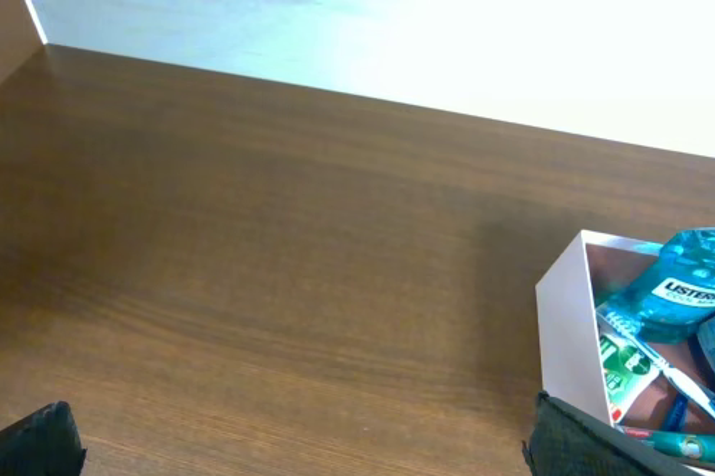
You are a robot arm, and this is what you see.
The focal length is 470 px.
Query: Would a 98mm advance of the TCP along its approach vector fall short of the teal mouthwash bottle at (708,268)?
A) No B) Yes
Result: B)
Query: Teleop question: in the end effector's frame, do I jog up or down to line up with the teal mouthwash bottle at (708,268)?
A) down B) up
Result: A)
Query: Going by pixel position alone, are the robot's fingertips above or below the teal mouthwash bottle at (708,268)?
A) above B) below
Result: B)
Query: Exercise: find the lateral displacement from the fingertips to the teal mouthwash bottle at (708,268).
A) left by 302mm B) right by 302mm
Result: B)
